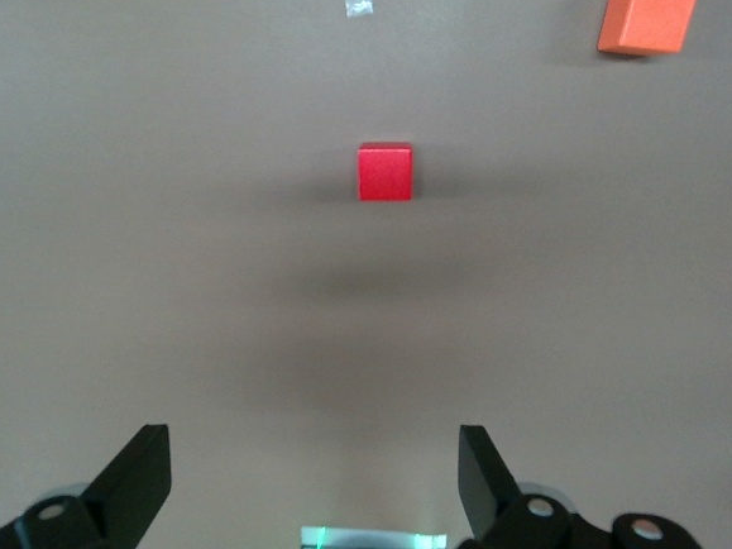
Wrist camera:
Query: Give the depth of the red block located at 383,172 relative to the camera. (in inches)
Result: 17.8 inches
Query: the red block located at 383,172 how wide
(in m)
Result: 0.052 metres
